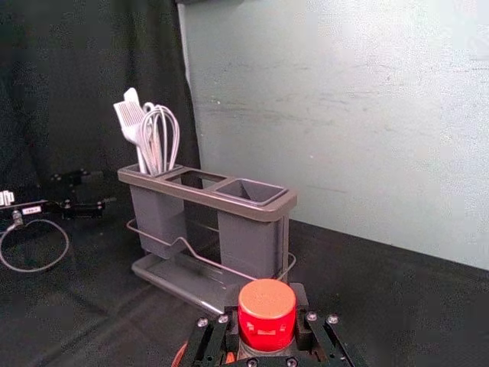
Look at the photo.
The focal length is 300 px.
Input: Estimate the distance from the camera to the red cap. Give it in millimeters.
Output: ~123 mm
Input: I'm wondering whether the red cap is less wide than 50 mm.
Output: Yes
